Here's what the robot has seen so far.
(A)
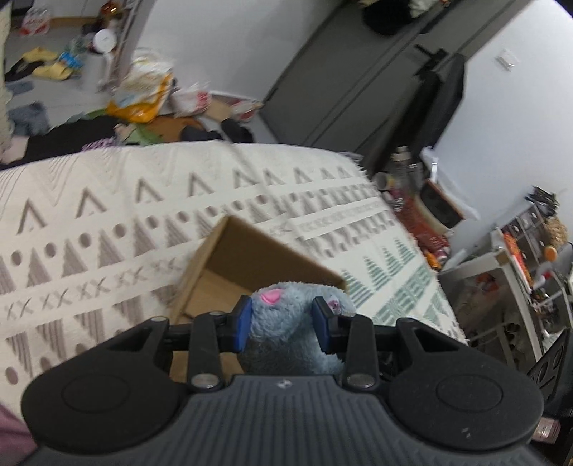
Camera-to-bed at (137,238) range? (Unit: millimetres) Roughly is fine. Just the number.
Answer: 281
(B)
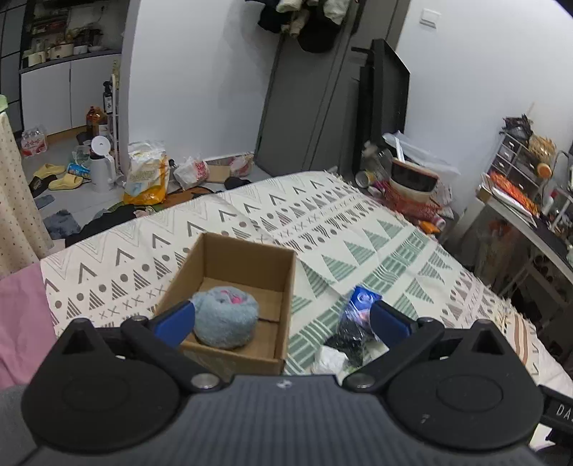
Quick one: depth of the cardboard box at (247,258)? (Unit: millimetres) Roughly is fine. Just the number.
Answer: 425
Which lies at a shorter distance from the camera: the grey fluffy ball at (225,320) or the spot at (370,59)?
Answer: grey fluffy ball at (225,320)
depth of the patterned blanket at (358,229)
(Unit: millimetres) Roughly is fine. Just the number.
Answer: 653
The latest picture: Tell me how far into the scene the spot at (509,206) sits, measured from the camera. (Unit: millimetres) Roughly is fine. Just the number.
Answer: 510
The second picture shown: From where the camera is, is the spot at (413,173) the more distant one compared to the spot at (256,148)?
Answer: no
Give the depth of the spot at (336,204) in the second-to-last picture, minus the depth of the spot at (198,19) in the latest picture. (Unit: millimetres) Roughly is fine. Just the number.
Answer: -407
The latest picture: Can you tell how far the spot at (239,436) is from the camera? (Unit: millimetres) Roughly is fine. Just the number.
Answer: 42
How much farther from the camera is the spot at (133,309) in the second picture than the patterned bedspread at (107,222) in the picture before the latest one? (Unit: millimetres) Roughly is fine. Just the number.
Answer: 99
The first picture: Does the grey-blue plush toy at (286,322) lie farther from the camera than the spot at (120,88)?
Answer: no
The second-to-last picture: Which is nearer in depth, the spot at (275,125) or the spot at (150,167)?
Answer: spot at (150,167)
